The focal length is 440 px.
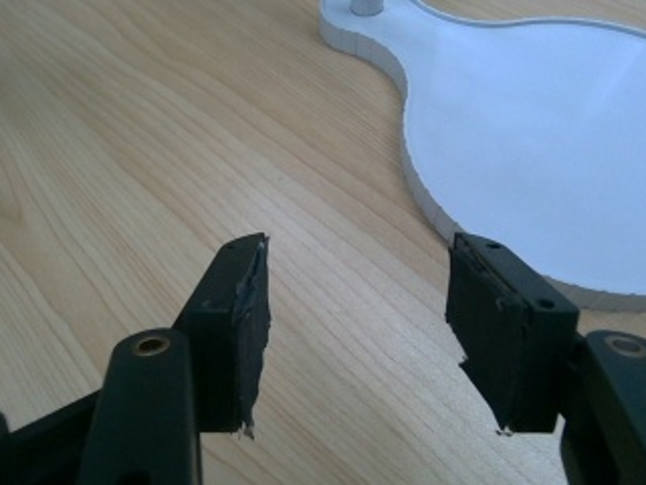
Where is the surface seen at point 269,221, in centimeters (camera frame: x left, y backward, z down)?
(2.5, -20.6, -1.0)

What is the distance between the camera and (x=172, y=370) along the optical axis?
63 millimetres

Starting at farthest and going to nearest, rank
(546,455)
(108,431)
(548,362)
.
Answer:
(546,455) > (548,362) > (108,431)

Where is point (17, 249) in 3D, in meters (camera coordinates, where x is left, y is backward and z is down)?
(0.146, -0.208, 0.003)

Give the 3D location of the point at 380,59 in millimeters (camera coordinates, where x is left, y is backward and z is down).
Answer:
(-33, -250, -104)

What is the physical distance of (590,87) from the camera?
221mm

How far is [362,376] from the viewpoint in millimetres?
168

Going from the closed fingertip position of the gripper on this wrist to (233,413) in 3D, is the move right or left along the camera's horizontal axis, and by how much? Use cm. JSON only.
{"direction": "left", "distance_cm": 2.4}

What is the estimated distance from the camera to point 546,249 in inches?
6.90

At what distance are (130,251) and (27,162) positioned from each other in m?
0.09

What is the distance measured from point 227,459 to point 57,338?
0.296 ft

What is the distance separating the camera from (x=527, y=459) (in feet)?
0.49

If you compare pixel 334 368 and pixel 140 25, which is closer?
pixel 334 368

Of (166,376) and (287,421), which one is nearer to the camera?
(166,376)

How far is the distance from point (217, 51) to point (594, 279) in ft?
0.79

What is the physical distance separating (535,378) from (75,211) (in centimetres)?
21.8

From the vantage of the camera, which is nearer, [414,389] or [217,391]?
[217,391]

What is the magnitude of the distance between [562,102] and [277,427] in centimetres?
20.1

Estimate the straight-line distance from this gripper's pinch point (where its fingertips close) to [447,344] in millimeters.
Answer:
79

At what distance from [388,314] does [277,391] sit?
5.3 cm

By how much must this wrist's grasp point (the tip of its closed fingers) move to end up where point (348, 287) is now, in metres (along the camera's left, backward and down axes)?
(-0.002, -0.075, 0.013)

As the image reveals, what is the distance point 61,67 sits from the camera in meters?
0.28

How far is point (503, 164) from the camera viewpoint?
199mm

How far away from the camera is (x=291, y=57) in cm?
26.4

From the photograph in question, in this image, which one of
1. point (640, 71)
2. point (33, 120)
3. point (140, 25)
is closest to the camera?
point (640, 71)

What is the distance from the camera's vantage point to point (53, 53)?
283 mm

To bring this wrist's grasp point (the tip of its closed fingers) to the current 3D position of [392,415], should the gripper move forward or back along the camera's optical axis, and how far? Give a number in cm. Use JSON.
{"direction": "forward", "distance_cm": 4.8}
